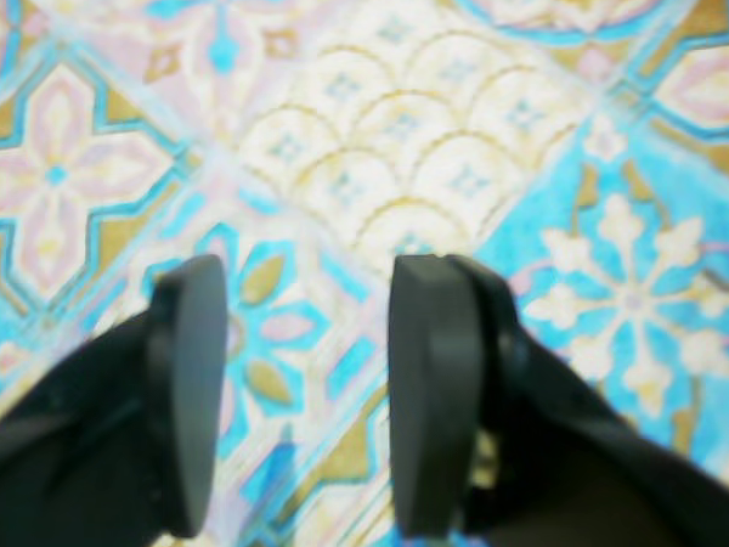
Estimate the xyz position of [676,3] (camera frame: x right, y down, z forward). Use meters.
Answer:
(0.102, -0.088, 0.232)

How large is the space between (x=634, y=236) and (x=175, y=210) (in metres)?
0.148

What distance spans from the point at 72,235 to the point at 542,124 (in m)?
0.162

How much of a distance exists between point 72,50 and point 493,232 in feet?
0.566

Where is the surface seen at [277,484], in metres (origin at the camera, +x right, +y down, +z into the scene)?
(-0.026, 0.063, 0.192)

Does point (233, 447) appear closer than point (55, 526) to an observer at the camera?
No

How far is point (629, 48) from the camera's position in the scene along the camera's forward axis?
0.228 meters

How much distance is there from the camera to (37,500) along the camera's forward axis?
0.069 m

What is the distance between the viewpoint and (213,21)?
25.1 cm

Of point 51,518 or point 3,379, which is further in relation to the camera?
point 3,379

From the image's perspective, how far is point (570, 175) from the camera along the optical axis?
0.215 meters

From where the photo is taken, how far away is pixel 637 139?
0.217 meters

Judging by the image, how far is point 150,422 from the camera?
0.086 metres

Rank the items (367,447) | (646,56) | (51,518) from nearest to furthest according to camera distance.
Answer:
(51,518)
(367,447)
(646,56)

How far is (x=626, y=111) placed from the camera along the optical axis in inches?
8.69

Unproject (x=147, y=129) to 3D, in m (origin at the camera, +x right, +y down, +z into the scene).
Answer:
(-0.078, -0.051, 0.238)

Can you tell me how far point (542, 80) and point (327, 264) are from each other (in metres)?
0.093

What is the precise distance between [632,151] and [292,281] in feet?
0.374

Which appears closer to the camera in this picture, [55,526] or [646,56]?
[55,526]

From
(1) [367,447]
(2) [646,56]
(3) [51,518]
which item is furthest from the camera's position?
(2) [646,56]

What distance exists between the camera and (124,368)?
0.285ft

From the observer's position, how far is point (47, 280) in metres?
0.222

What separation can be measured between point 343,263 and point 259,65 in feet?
0.271
